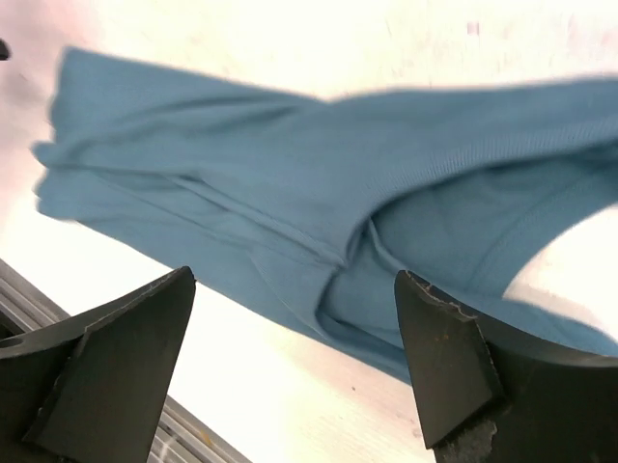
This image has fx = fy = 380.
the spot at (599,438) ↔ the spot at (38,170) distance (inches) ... 19.5
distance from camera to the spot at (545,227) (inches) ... 8.1
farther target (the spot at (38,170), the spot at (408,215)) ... spot at (38,170)
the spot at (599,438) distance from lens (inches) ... 2.0
